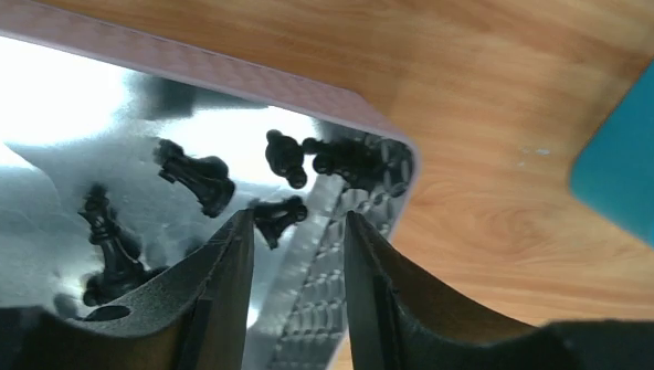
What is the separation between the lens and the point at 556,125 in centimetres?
25.0

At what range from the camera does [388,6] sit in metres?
0.190

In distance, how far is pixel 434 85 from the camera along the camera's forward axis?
21.5 centimetres

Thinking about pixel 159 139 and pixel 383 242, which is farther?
pixel 159 139

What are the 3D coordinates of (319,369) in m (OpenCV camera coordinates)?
(-0.003, 0.079, 0.209)

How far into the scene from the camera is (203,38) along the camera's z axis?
0.565ft

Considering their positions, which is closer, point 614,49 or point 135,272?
point 135,272

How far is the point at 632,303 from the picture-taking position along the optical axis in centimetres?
35.5

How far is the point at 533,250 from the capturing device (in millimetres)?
291

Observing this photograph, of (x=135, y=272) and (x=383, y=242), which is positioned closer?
(x=383, y=242)

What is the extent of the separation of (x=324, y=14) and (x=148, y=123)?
0.260 ft

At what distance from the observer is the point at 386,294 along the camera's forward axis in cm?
8.6

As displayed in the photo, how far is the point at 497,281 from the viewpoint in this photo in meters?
0.294

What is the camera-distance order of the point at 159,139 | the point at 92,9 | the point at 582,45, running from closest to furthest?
the point at 92,9 → the point at 159,139 → the point at 582,45

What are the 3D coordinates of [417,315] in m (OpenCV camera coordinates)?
(0.013, 0.019, 0.073)

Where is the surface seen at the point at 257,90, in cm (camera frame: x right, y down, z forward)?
(-2.1, -2.9, 14.4)

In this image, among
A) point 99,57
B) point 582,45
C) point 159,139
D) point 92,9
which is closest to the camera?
point 99,57

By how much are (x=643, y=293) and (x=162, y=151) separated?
0.349 meters

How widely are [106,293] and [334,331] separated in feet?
0.315

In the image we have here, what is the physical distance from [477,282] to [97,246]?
20.9cm

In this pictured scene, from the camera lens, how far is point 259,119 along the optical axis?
0.627 feet

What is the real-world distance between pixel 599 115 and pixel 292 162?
17.0cm

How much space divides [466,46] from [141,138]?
143 millimetres
